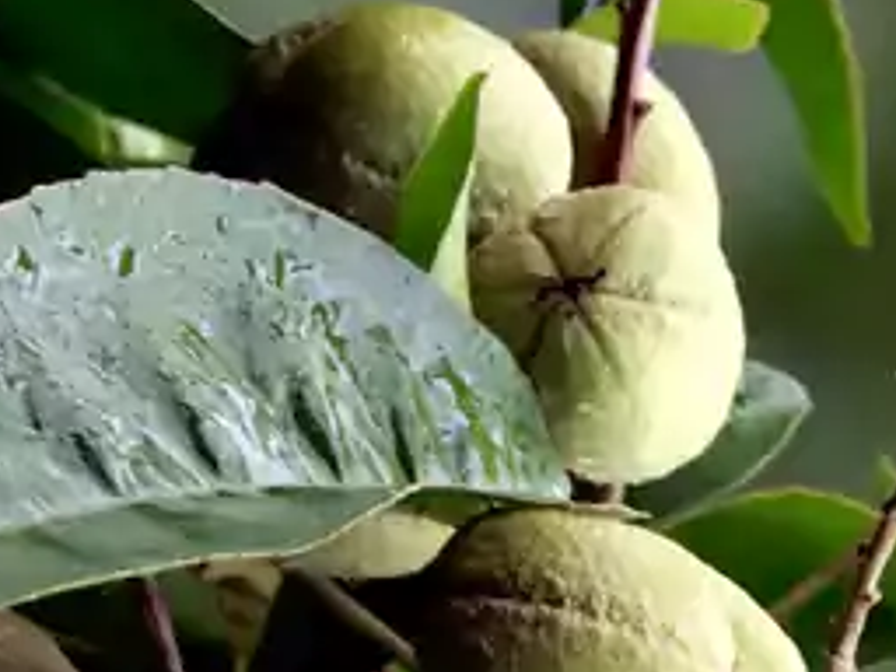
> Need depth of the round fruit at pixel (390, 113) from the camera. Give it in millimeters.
Approx. 285 mm
